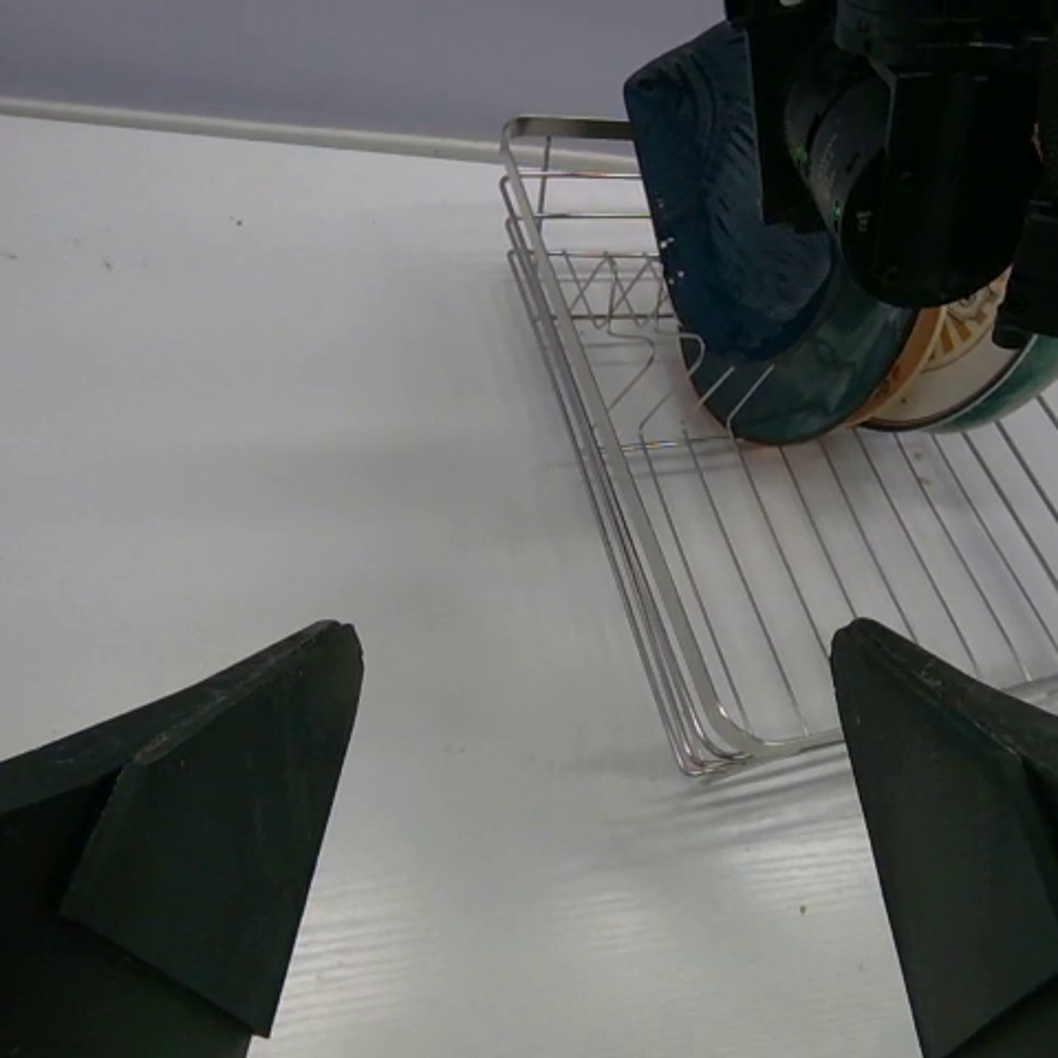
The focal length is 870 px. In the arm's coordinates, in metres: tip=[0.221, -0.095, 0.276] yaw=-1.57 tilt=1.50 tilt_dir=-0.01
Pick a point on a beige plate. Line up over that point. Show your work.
Beige plate: pixel (968, 362)
Going straight down, the gripper lands at: (469, 936)
Error right in the picture ≈ 0.240 m
Error up in the picture ≈ 0.291 m
Picture right, in the arm's axes = (cos(yaw), sin(yaw)) = (cos(-1.57), sin(-1.57)) = (0.001, -1.000)
Picture up, in the arm's axes = (-sin(yaw), cos(yaw)) = (1.000, 0.001)
Move = error right × picture right + error up × picture up = 0.240 × (0.001, -1.000) + 0.291 × (1.000, 0.001) = (0.291, -0.240) m
New position = tip + move = (0.221, -0.095) + (0.291, -0.240) = (0.512, -0.335) m
Distance to move = √(0.291² + (-0.240)²) = 0.377 m
Lined up before moving (within 0.02 m)? 0.377 ≥ 0.02, so no
